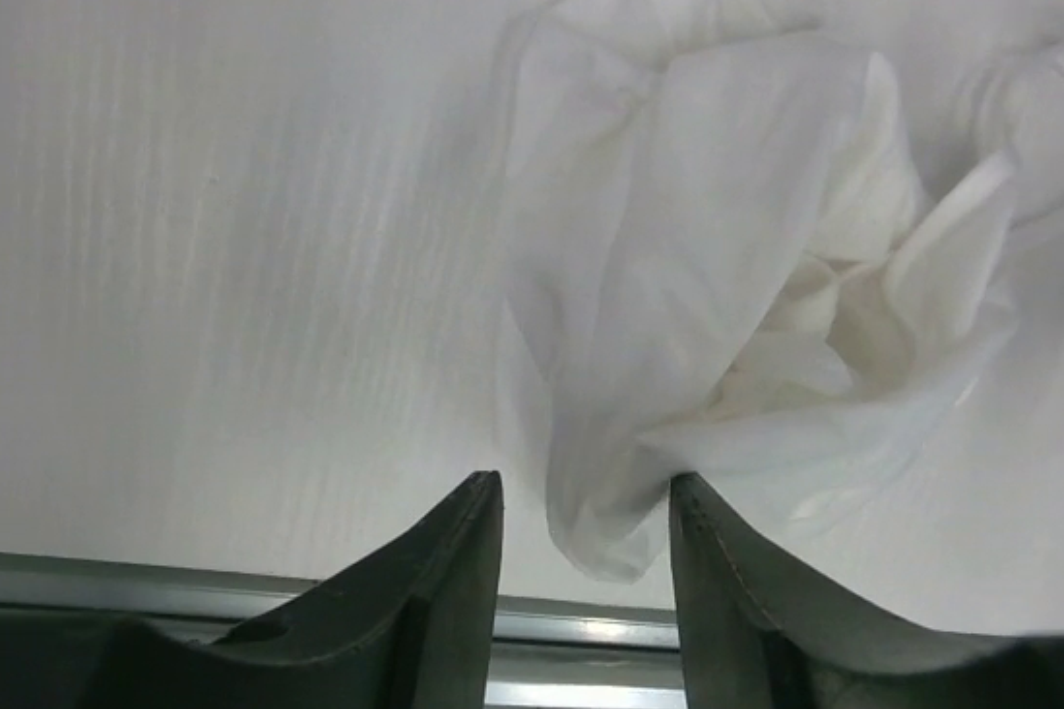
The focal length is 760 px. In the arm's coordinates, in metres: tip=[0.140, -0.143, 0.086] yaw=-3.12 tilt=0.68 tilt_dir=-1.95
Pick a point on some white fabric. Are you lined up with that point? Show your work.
White fabric: at (747, 295)
Spot straight below the gripper: (572, 478)
Gap right in the image: about 0.038 m
Gap up in the image: about 0.036 m
Image right, in the arm's axes = (cos(yaw), sin(yaw)) = (cos(-3.12), sin(-3.12)) = (-1.000, -0.022)
Image up, in the arm's axes = (-sin(yaw), cos(yaw)) = (0.022, -1.000)
Move = gap right * image right + gap up * image up = 0.038 * (-1.000, -0.022) + 0.036 * (0.022, -1.000) = (-0.037, -0.037) m
New position = tip + move = (0.140, -0.143) + (-0.037, -0.037) = (0.103, -0.180) m
Length of the move = sqrt((-0.037)^2 + (-0.037)^2) = 0.052 m
Lined up (within 0.02 m)? 0.052 >= 0.02, so no
